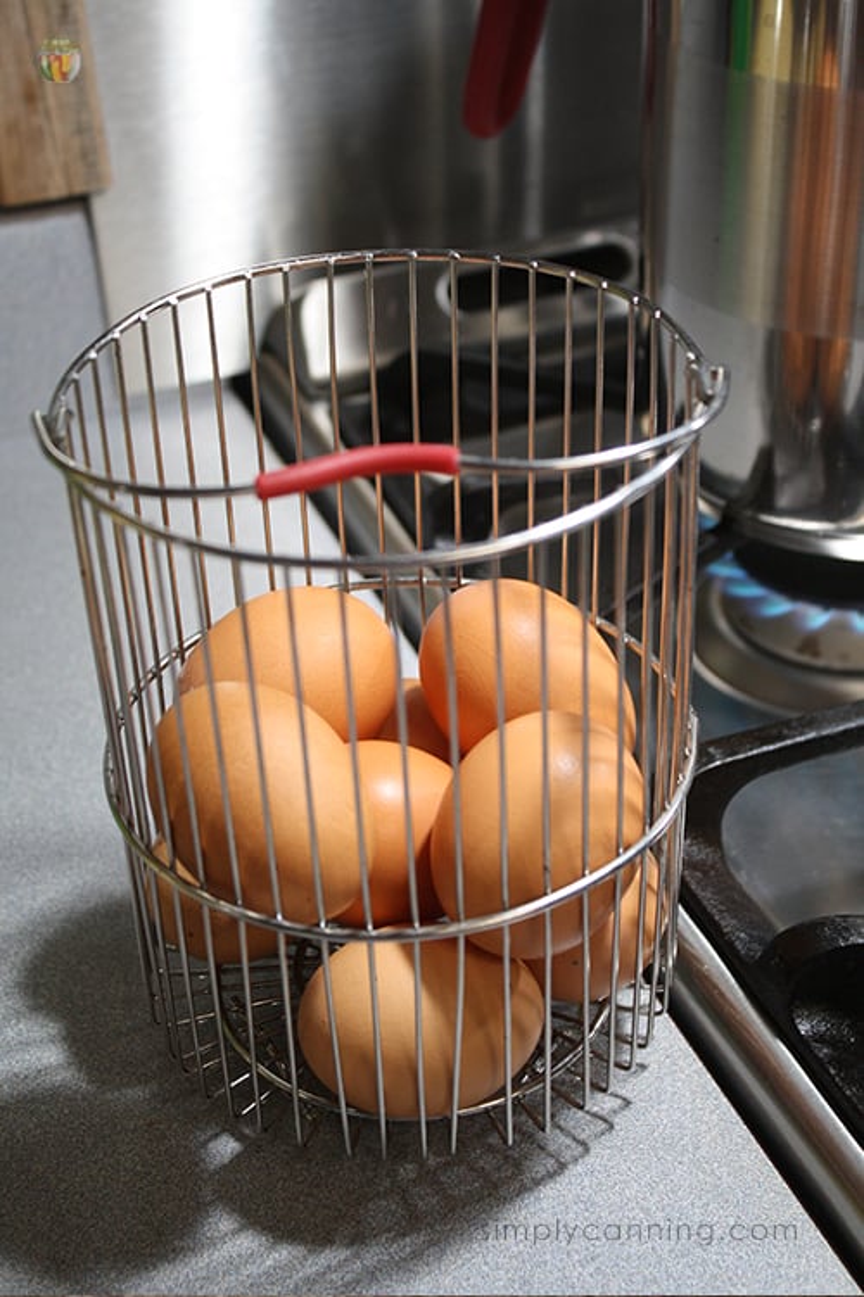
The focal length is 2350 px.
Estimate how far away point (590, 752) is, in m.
0.555
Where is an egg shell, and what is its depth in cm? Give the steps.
Location: (520, 829)
Edge pixels: (477, 943), (584, 726)
Apparent size = √((584 − 477)² + (943 − 726)²) = 242 px
Actual size ≈ 5.7 cm
Distance = focal length × actual size / apparent size = 2350 × 5.7 / 242 = 55.4 cm
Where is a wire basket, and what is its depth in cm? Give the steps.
Location: (394, 672)
Edge pixels: (374, 258), (422, 1142)
Apparent size = √((422 − 374)² + (1142 − 258)²) = 885 px
Actual size ≈ 22.2 cm
Distance = focal length × actual size / apparent size = 2350 × 22.2 / 885 = 58.9 cm
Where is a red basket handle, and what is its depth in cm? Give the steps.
Location: (358, 467)
Edge pixels: (256, 482), (458, 451)
Apparent size = √((458 − 256)² + (482 − 451)²) = 204 px
Actual size ≈ 4.5 cm
Distance = focal length × actual size / apparent size = 2350 × 4.5 / 204 = 51.8 cm
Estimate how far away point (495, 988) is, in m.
0.564
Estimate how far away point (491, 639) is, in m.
0.576
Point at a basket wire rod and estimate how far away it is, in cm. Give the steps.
Location: (584, 814)
Edge pixels: (584, 539), (584, 1104)
Apparent size = 1104 − 539 = 565 px
Actual size ≈ 12.7 cm
Distance = focal length × actual size / apparent size = 2350 × 12.7 / 565 = 52.8 cm
